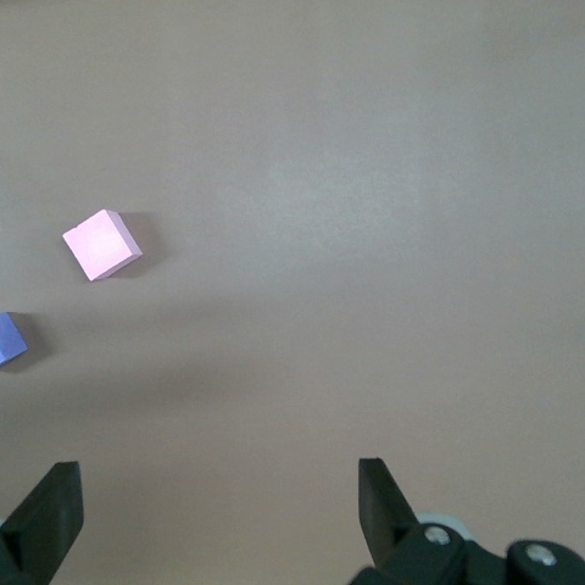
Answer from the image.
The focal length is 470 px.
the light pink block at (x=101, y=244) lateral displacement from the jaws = 162 millimetres left
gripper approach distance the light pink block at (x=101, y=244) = 400 millimetres
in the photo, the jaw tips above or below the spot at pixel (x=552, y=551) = above
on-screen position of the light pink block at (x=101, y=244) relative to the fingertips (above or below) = above
